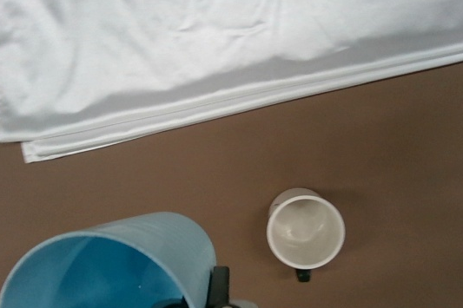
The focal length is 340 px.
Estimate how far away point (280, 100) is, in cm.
47.8
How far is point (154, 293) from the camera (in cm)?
19.6
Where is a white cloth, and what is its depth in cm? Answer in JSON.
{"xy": [109, 51], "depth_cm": 49.6}
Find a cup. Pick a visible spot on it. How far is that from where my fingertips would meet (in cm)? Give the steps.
Where the fingertips would meet: pixel (210, 295), depth ≈ 16.4 cm
Cup: pixel (127, 265), depth ≈ 19.1 cm
Forward = object depth − fingertip depth = 19.1 − 16.4 = 2.7 cm
Right of the fingertips ≈ -4.9 cm
Down from the fingertips ≈ -0.7 cm
Straight-line distance = √(forward² + right² + down²) = √(2.7² + (-4.9)² + (-0.7)²) = 5.6 cm
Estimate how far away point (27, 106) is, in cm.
51.4
